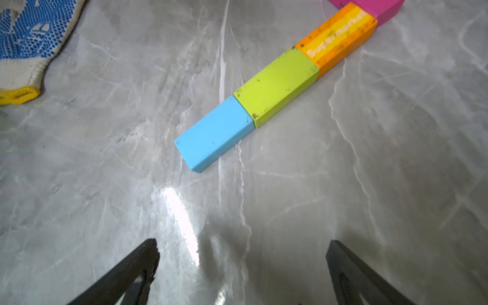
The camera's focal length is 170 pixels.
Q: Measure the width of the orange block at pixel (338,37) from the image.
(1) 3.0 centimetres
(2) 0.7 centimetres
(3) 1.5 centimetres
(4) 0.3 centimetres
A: (1)
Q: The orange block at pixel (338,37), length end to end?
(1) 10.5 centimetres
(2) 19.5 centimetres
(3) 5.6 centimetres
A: (3)
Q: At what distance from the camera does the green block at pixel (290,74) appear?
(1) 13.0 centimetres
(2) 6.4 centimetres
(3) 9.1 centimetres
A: (1)
